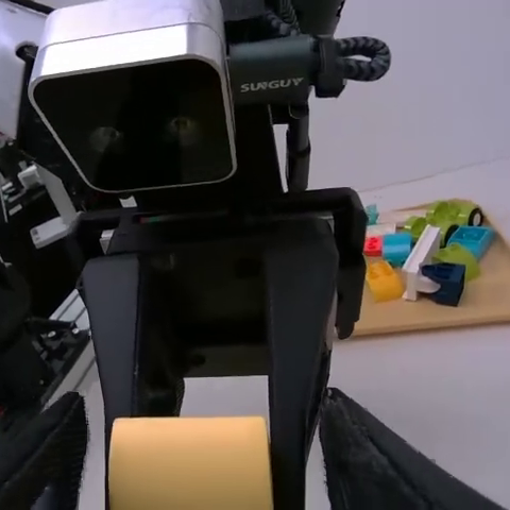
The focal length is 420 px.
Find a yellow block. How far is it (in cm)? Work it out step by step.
Pixel: (190, 462)
Endpoints: (109, 463), (270, 463)
Span in the image = 270 - 109 = 161 px
True span ≈ 3.3 cm
Distance = focal length * true span / span in the image = 420 * 3.3 / 161 = 8.6 cm
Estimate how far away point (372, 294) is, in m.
0.477
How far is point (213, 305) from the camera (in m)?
0.146
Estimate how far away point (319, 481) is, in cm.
31.3
